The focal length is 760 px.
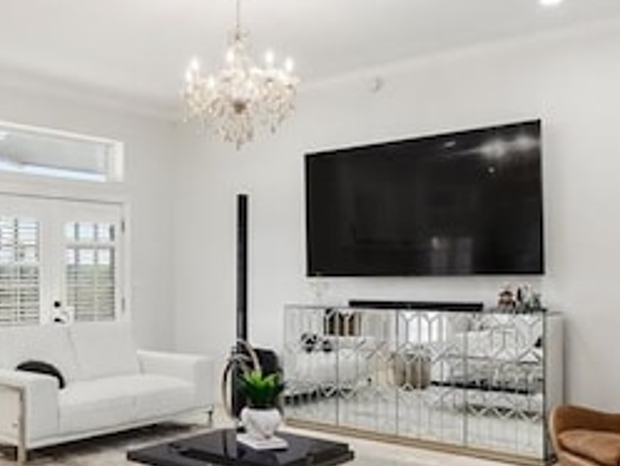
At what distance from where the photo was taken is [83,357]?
228 inches

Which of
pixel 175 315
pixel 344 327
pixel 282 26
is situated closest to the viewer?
pixel 282 26

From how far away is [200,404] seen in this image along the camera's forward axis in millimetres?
6113

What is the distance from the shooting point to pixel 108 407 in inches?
208

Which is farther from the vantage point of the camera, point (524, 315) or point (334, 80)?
point (334, 80)

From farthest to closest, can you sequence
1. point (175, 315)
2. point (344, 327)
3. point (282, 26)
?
point (175, 315) > point (344, 327) > point (282, 26)

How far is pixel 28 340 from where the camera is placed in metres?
5.44

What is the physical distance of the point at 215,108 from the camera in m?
4.42

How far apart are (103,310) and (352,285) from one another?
7.77 feet

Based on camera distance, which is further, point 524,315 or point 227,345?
point 227,345

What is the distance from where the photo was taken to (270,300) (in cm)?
729

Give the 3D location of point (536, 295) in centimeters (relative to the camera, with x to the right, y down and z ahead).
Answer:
(158, 47, 604)

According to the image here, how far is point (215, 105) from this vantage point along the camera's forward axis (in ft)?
14.5

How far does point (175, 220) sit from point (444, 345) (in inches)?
129

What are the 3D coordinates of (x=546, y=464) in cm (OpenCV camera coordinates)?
(152, 156, 547)

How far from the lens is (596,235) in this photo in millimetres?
5931

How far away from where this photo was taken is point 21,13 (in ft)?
15.7

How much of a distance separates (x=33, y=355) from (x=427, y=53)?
12.8 ft

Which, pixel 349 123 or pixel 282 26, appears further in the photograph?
pixel 349 123

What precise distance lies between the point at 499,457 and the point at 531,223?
5.58 feet

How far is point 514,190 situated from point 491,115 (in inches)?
25.3

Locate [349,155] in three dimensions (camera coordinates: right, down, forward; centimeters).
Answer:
(29, -66, 683)

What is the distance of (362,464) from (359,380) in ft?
3.59
